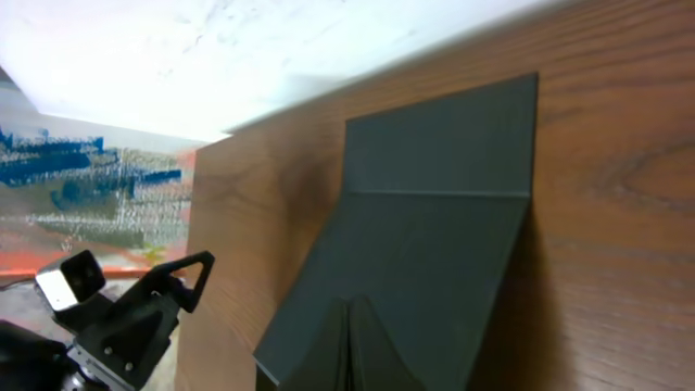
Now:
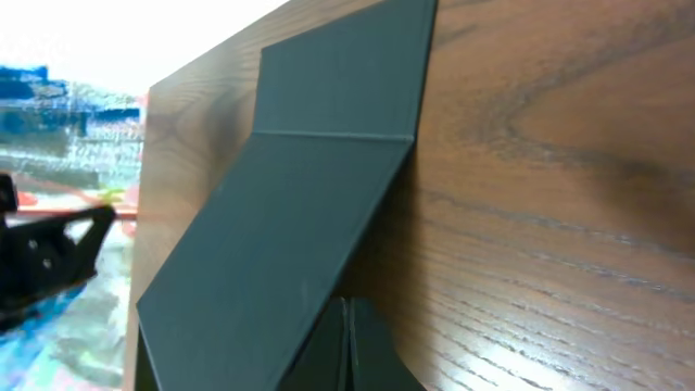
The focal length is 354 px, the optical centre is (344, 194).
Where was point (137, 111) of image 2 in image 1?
[179, 172]
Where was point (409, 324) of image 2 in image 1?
[547, 351]
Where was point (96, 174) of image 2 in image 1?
[141, 234]
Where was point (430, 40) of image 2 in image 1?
[535, 118]
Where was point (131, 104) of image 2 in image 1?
[174, 166]
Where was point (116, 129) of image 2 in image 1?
[160, 190]
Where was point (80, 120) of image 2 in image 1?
[129, 183]
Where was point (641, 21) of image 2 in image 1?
out of view
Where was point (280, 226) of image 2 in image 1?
[409, 274]
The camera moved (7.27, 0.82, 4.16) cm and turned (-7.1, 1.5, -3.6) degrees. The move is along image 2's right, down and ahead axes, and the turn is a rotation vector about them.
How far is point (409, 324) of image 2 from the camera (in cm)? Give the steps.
In image 1: (547, 351)
Lens distortion: small
Corrected for the turn = (547, 351) rotated by (7.1, -1.5, 3.6) degrees = (518, 310)
Disparity in x = 518 - 409 = 109 px
Pixels from centre = 518 - 344 = 174 px
Depth = (focal length * move right - pixels from centre * move ahead) / disparity = (354 * 7.27 - 174 * 4.16) / 109 = (2573.58 - 723.84) / 109 = 1849.74 / 109 = 17.0 cm
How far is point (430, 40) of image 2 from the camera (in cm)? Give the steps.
In image 1: (535, 118)
Lens distortion: small
Corrected for the turn = (535, 118) rotated by (7.1, -1.5, 3.6) degrees = (535, 84)
Disparity in x = 535 - 430 = 105 px
Pixels from centre = 535 - 344 = 191 px
Depth = (focal length * move right - pixels from centre * move ahead) / disparity = (354 * 7.27 - 191 * 4.16) / 105 = (2573.58 - 794.56) / 105 = 1779.02 / 105 = 16.9 cm
